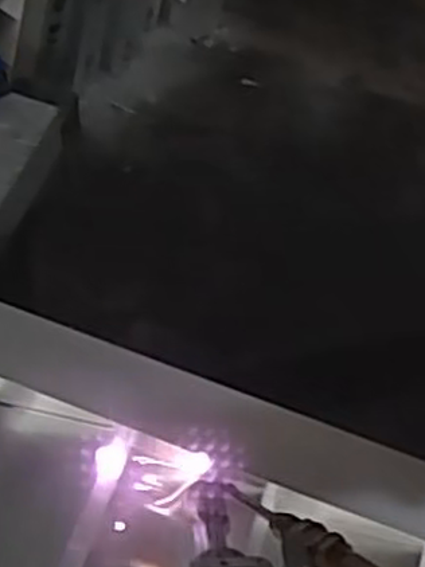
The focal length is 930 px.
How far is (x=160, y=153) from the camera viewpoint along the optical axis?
1.441 metres

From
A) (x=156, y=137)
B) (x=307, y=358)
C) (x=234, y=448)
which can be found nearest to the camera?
(x=234, y=448)

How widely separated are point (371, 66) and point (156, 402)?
3.892 feet

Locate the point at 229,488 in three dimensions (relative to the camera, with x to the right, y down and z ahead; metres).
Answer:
(0.008, 0.100, 0.455)

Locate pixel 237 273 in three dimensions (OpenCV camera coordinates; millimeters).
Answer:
(35, -15, 1357)

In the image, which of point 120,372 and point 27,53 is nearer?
point 120,372

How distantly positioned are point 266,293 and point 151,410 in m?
0.889

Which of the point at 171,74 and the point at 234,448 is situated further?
the point at 171,74

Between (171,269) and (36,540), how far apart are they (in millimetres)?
895

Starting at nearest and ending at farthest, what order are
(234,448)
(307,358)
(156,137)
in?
(234,448), (307,358), (156,137)

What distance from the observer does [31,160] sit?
635 millimetres

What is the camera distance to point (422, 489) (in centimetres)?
45.9

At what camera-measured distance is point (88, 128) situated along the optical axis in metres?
1.442

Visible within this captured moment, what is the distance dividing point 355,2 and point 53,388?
130.5 cm

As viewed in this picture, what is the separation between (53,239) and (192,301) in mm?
219

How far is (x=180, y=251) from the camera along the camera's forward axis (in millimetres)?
1364

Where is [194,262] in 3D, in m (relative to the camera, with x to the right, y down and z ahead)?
(-0.027, -0.030, 1.358)

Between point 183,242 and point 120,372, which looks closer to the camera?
point 120,372

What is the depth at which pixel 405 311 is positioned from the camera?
4.369ft

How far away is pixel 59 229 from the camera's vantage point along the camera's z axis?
1.333 metres

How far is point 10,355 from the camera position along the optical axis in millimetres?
470

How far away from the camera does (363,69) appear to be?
153.2 centimetres

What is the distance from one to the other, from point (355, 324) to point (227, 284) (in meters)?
0.189
